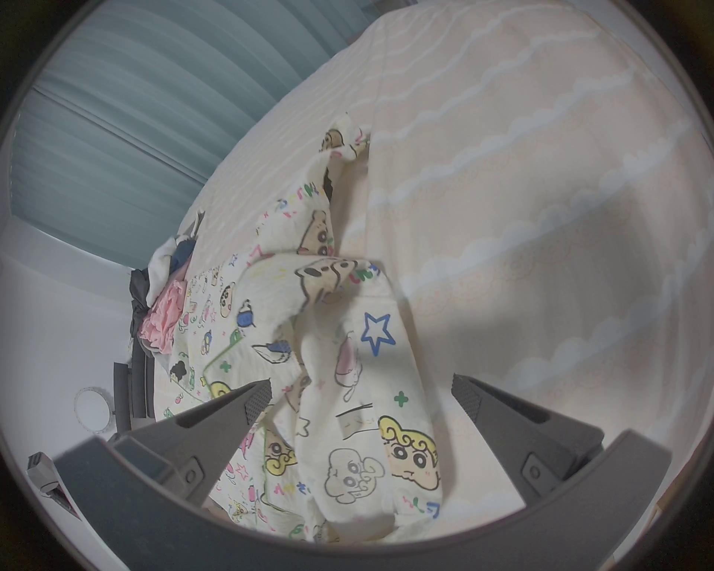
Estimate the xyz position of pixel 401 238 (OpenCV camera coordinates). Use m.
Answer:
(0.033, -0.035, 0.139)

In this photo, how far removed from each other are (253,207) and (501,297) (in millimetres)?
380

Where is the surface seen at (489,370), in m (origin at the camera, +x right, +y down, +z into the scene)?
(0.072, 0.046, 0.087)

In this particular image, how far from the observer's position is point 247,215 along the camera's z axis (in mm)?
317

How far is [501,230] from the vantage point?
0.10 m

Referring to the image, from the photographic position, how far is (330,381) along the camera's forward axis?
127mm

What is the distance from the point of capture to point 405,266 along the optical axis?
0.13 metres

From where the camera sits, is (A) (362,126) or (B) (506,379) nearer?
(B) (506,379)

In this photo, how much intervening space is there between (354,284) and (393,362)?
0.06m

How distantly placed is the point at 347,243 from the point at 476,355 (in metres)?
0.13

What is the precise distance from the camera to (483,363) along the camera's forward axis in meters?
0.09

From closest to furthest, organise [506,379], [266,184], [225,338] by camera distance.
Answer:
1. [506,379]
2. [225,338]
3. [266,184]

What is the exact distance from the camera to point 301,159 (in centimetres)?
27.1

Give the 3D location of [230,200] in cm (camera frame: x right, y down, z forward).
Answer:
(-34.0, -22.7, 43.3)

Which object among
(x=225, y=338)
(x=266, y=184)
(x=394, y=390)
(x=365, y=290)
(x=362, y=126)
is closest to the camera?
(x=394, y=390)

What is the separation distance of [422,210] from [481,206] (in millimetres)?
43

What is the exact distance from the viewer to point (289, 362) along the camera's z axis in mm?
124

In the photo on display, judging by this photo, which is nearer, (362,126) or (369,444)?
(369,444)

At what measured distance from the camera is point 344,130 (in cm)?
17.7

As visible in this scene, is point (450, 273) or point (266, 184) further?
point (266, 184)

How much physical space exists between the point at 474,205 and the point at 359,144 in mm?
141

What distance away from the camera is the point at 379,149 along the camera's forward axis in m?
0.17

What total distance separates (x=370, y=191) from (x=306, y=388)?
0.559 ft
